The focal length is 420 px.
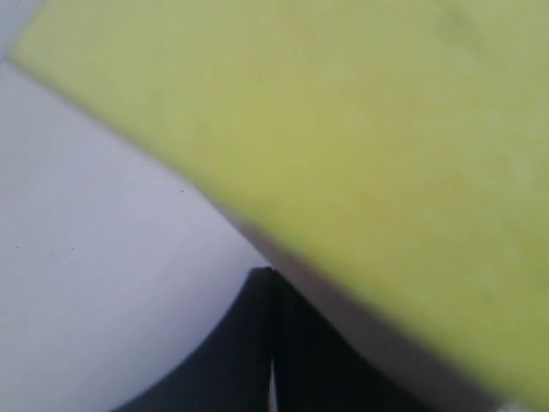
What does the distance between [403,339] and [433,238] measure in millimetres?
37

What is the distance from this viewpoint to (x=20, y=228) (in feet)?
0.741

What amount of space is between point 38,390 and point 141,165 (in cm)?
11.0

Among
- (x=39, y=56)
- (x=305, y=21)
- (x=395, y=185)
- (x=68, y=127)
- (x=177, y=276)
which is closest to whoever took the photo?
(x=395, y=185)

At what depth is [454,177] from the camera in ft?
0.513

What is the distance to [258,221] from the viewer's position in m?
0.179

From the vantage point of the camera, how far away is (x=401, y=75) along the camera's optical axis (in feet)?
0.584

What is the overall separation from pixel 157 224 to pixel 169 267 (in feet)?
0.073

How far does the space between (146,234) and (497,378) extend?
0.487ft

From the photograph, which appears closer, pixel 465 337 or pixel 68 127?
pixel 465 337

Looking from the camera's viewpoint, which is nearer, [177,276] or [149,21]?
[177,276]

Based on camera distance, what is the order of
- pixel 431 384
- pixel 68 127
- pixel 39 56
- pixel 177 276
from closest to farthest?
pixel 431 384
pixel 177 276
pixel 68 127
pixel 39 56

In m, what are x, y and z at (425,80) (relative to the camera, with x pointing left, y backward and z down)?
(-0.062, -0.174, -0.044)

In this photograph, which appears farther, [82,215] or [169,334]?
[82,215]

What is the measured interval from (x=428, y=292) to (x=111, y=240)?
0.468 ft

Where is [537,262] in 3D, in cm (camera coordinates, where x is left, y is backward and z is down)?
(-8.6, -13.8, 2.4)

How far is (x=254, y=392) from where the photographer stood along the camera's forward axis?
0.204 ft

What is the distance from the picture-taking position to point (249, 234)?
0.585 ft

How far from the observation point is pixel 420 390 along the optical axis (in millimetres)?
138

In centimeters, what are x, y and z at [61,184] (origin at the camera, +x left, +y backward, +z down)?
(11.3, -22.7, -0.2)

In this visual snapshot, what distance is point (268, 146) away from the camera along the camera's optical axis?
189 mm

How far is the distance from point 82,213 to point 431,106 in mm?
171

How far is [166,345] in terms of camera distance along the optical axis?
0.174m
